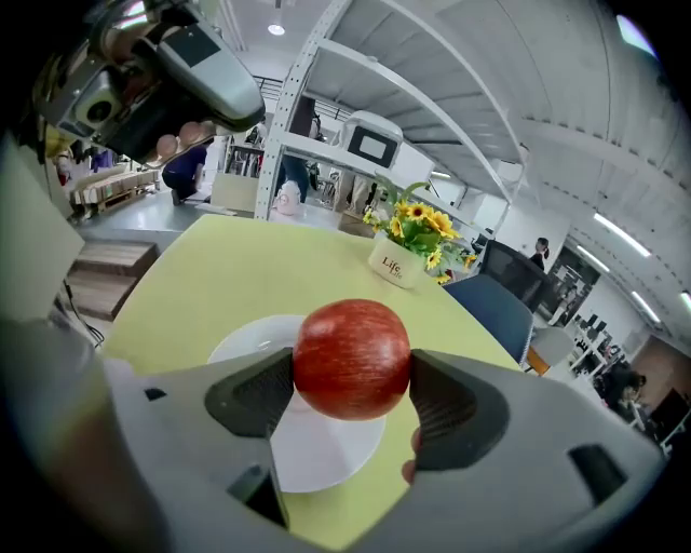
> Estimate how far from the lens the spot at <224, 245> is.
24.7 cm from the camera.
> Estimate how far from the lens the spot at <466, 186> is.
154.6 cm from the camera.
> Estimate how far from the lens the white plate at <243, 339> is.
12.6 cm from the camera.
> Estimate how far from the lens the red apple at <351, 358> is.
6.8 cm from the camera.
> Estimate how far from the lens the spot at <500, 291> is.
49.3 cm from the camera.
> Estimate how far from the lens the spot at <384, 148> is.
68.3 cm from the camera.
